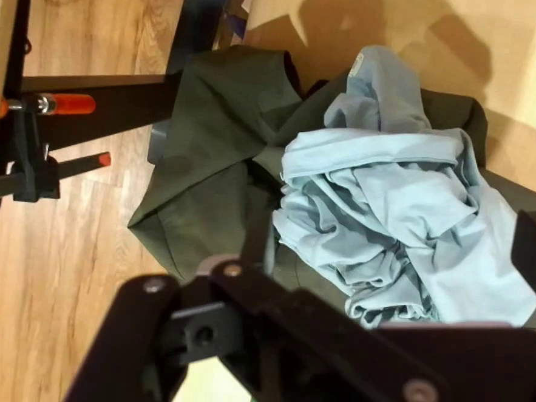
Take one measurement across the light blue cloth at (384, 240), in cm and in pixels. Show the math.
True size ≈ 17.1 cm
Opposite edges: (336, 285), (473, 158)
Apparent size = sqrt((473 - 336)^2 + (285 - 158)^2) = 187 px
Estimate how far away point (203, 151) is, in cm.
57.2
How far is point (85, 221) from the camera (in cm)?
119.1
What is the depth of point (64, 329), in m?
1.27
